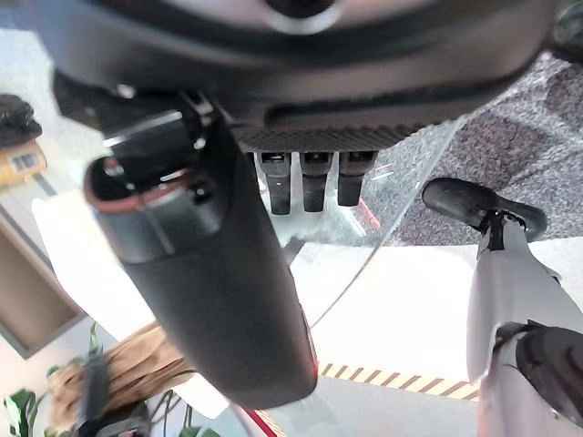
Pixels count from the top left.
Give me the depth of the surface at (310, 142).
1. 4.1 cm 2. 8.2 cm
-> 2.
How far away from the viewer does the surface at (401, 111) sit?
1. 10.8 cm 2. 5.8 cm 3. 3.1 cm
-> 2.
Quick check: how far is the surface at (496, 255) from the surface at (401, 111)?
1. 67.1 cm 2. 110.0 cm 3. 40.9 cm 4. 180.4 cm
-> 3.
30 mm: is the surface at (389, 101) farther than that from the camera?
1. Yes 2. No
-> 1.
